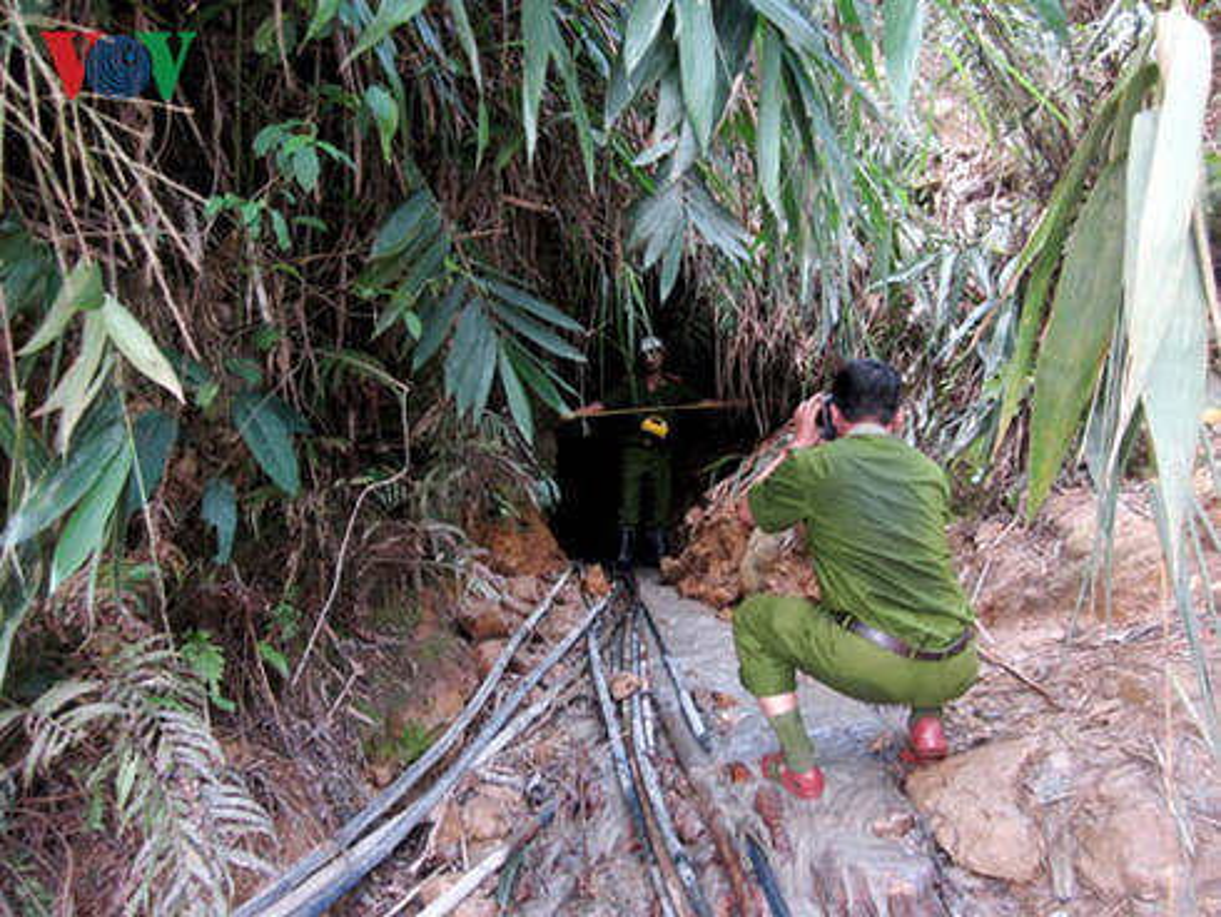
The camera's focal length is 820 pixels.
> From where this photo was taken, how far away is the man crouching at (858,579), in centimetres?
197.0 cm.
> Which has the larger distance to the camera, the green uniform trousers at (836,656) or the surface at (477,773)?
The surface at (477,773).
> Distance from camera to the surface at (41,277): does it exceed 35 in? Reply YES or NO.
YES.
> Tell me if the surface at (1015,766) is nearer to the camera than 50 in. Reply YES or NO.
NO.
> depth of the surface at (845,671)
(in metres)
1.947 m.
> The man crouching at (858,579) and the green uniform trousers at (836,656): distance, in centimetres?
19.1 cm.
